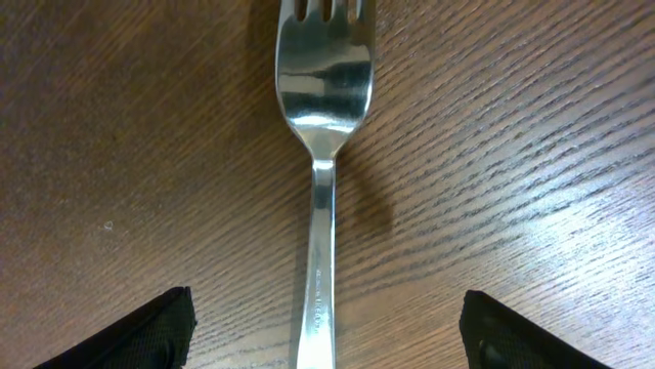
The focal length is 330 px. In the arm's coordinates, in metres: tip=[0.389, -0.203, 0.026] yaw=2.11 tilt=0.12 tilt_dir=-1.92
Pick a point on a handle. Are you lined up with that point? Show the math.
Handle: pixel (321, 237)
Where the gripper would land: (330, 256)
Gap right in the image ≈ -0.003 m
Gap up in the image ≈ 0.007 m
Image right, in the arm's axes = (cos(yaw), sin(yaw)) = (cos(2.11), sin(2.11)) = (-0.513, 0.858)
Image up, in the arm's axes = (-sin(yaw), cos(yaw)) = (-0.858, -0.513)
Move = gap right × image right + gap up × image up = -0.003 × (-0.513, 0.858) + 0.007 × (-0.858, -0.513) = (-0.004, -0.006) m
New position = tip + move = (0.389, -0.203) + (-0.004, -0.006) = (0.385, -0.209) m
Length of the move = √((-0.004)² + (-0.006)²) = 0.007 m
Lined up (within 0.02 m)? 0.007 < 0.02, so yes
